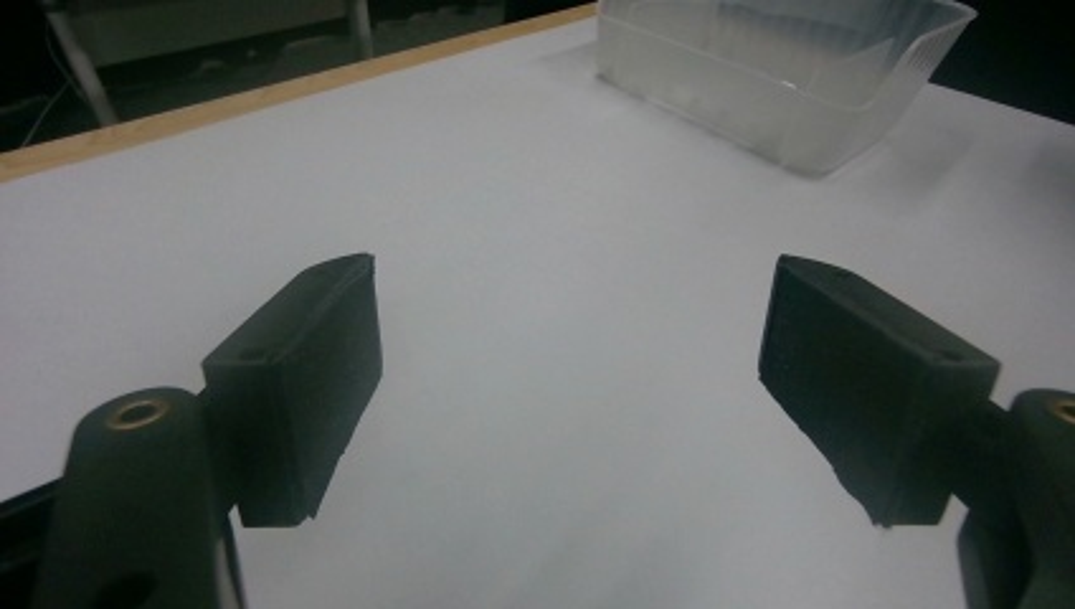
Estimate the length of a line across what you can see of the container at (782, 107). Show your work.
True size ≈ 21.0 cm
Edge pixels: (619, 87), (919, 87)
Size in the image = 919 - 619 = 300 px
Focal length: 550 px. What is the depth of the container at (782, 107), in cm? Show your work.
Distance = focal length × true size / size in the image = 550 × 21.0 / 300 = 38.5 cm
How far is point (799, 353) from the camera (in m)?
0.094
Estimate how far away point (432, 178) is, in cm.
33.6
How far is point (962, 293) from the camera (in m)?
0.298
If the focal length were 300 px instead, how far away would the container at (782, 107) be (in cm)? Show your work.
Distance = focal length × true size / size in the image = 300 × 21.0 / 300 = 21.0 cm
